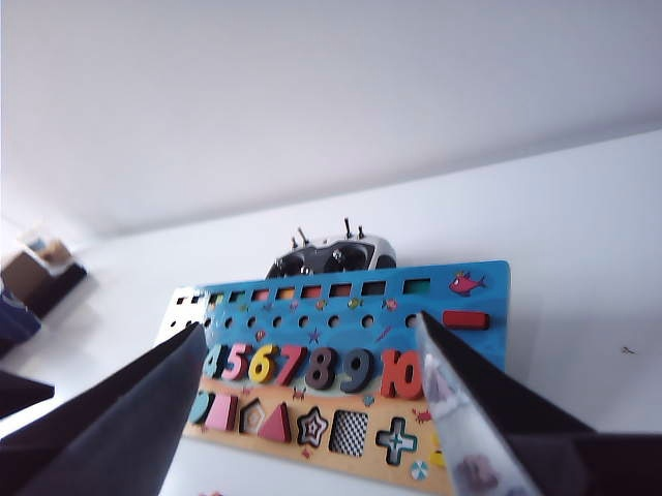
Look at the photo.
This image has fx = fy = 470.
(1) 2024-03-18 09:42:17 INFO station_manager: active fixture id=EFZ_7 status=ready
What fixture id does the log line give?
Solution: EFZ_7
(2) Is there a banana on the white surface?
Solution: No, there isn't.
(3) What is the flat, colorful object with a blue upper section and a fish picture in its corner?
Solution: It is a children's puzzle board.
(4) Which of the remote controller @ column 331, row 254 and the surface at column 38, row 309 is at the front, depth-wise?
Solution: the remote controller @ column 331, row 254
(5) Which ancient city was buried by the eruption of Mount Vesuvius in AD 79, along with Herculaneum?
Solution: Pompeii
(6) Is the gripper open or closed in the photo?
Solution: Open
